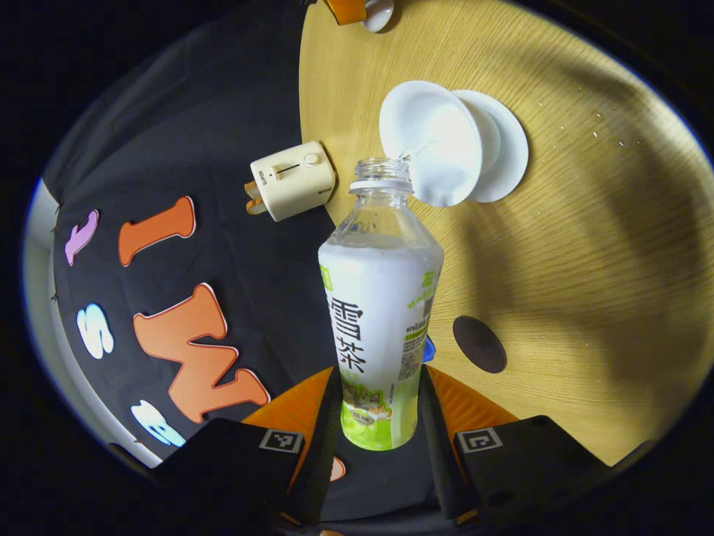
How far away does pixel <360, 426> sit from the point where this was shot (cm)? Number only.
12.2
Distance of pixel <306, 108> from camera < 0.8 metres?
yes
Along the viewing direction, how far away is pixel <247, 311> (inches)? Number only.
19.5
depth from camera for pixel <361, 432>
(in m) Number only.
0.123
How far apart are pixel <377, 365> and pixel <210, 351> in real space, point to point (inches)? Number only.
20.6
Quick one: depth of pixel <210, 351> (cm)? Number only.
45.1
